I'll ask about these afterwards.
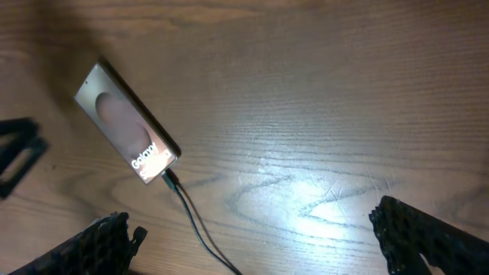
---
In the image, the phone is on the left.
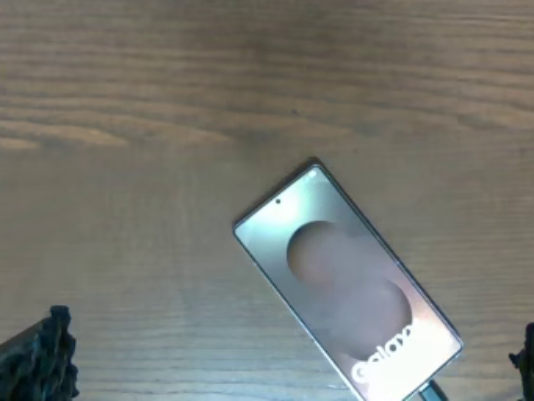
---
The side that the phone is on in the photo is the right.
